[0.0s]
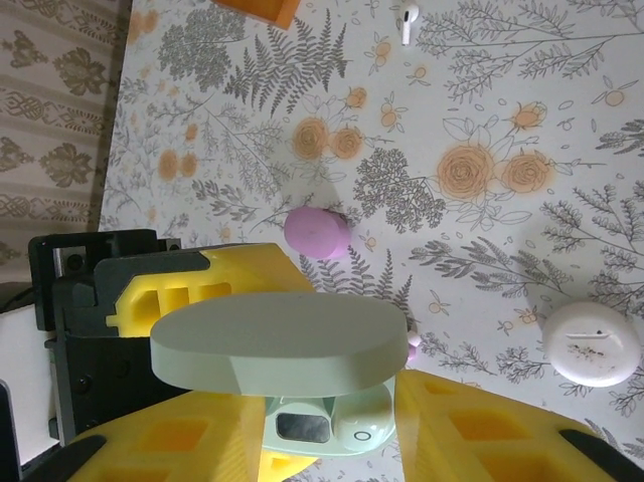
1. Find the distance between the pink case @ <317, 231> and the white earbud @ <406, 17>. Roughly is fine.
I get 18 cm.
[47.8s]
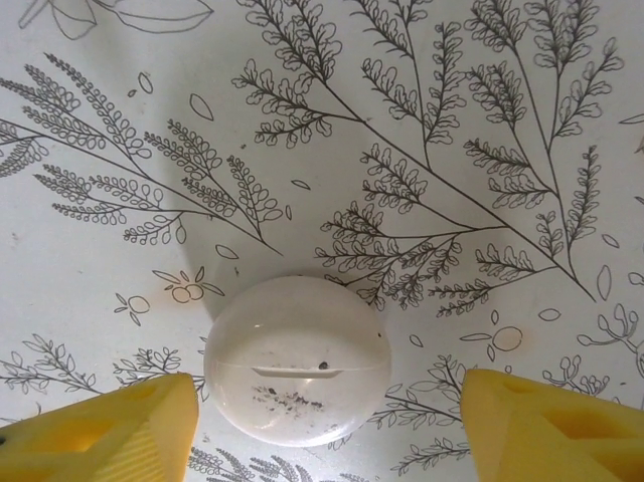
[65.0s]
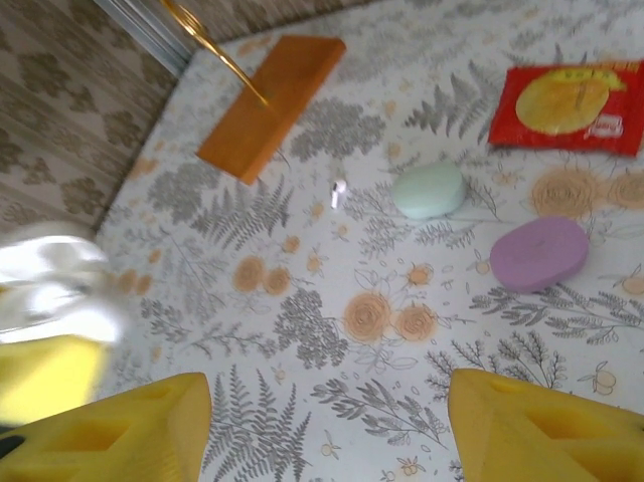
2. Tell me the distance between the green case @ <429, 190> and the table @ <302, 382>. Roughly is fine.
Roughly 19 cm.
